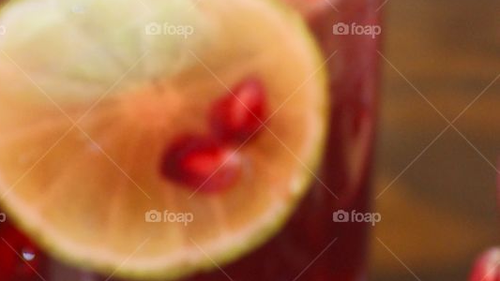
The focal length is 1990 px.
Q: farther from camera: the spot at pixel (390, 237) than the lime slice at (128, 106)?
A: yes
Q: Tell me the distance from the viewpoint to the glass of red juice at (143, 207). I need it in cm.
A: 30.8 cm
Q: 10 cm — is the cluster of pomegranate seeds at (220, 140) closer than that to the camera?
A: no
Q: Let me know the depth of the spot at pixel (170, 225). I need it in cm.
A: 30.9 cm
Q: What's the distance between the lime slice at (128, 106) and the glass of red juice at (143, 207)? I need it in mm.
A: 16 mm
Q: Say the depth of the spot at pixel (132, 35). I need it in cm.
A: 30.4 cm
